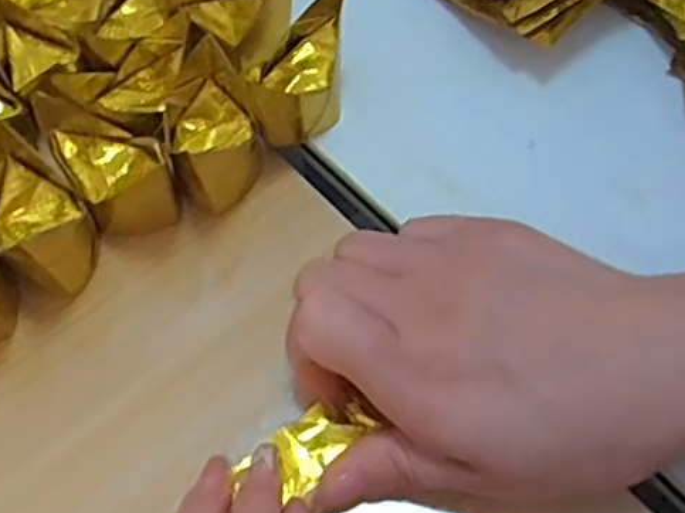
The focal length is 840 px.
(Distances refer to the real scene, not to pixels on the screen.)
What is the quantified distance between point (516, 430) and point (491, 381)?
0.048 feet

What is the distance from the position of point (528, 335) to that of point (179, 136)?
0.16 meters

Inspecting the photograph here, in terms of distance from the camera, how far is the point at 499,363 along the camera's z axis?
0.789 feet

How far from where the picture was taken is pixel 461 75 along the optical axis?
0.35 metres

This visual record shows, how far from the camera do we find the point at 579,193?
31.9 cm

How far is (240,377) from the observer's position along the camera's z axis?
0.985 ft

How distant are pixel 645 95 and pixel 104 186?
0.717ft

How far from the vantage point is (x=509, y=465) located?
243mm

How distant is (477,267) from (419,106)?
0.10 metres

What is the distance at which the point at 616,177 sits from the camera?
0.32m

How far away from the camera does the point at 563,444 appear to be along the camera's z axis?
0.24m

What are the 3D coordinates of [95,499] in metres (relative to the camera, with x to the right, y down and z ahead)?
(-0.079, 0.077, 0.282)

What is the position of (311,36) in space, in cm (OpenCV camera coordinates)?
(-1.2, -8.7, 32.2)

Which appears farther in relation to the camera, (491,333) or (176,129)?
(176,129)

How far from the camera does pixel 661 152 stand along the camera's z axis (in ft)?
1.06

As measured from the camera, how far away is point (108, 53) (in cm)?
32.8

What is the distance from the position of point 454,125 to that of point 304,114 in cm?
6.3

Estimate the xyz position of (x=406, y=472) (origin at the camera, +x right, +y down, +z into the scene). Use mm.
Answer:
(19, 63, 259)
